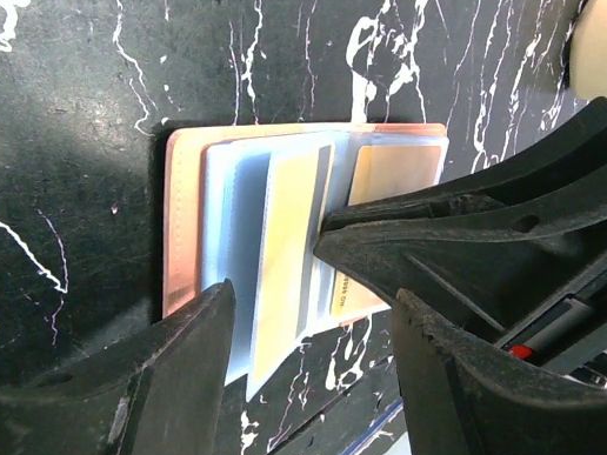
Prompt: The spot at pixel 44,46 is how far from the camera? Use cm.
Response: 10.6 cm

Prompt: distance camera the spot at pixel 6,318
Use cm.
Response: 12.1 cm

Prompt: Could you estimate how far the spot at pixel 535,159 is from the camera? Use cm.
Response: 17.3 cm

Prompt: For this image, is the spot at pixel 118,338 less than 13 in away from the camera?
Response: yep

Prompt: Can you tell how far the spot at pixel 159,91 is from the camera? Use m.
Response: 0.130 m

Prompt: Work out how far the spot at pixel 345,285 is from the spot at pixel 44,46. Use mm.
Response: 155 mm

